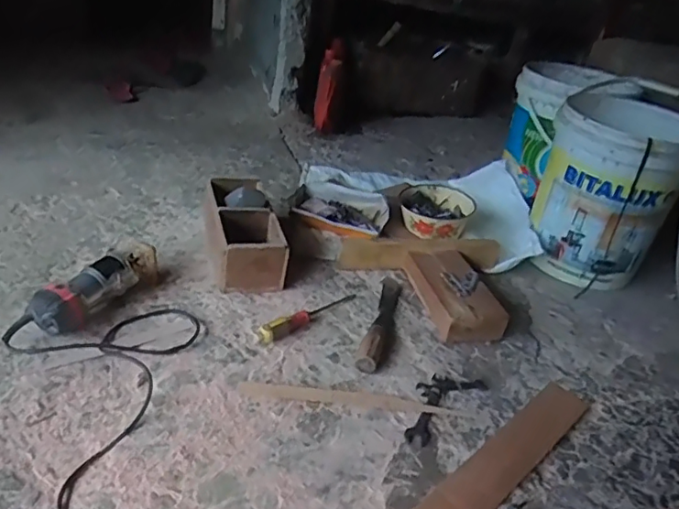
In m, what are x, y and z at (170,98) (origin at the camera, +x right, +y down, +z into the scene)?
(-0.569, -0.528, 1.952)

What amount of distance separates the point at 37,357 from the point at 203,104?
126.4cm

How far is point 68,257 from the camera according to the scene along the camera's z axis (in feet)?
3.703

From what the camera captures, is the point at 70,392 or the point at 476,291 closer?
the point at 70,392

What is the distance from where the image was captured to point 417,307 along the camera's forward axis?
1142 millimetres

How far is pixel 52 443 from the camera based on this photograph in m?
0.798

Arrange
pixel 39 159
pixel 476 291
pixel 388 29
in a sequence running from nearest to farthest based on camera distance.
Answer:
pixel 476 291, pixel 39 159, pixel 388 29

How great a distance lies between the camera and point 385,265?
1244 mm

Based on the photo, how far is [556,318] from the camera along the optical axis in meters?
1.211

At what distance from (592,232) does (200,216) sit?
868 millimetres

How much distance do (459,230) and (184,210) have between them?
2.117 ft

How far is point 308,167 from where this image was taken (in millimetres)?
1600

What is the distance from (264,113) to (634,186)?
118.0 centimetres

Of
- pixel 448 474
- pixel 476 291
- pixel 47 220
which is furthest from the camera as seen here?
pixel 47 220

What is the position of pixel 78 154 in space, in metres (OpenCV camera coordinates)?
(-0.667, -0.256, 1.477)

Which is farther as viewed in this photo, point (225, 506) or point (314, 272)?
point (314, 272)

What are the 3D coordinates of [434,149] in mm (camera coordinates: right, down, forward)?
(320, -352, 1939)

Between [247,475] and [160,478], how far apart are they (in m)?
0.114

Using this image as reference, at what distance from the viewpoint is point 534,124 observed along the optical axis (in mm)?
1449

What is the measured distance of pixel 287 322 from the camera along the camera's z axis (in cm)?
102.5

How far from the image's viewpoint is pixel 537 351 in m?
1.103

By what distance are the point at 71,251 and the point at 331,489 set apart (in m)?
0.717

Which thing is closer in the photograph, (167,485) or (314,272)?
(167,485)
